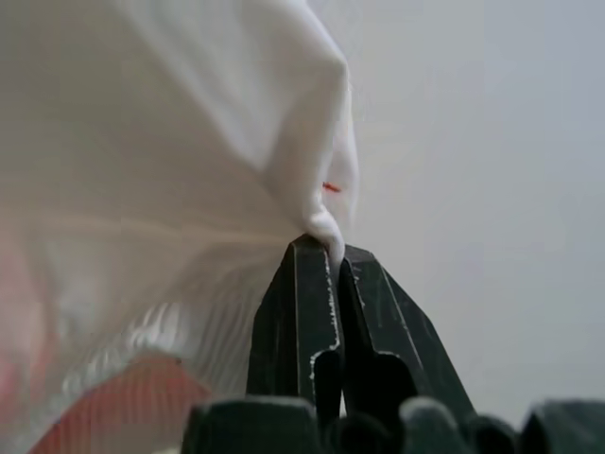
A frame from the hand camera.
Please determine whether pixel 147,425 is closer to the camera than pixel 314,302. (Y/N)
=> N
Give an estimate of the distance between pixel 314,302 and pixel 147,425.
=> 0.074 m
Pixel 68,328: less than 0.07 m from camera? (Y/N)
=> N
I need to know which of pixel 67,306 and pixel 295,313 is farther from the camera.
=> pixel 67,306
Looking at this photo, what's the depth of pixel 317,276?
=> 0.072 m
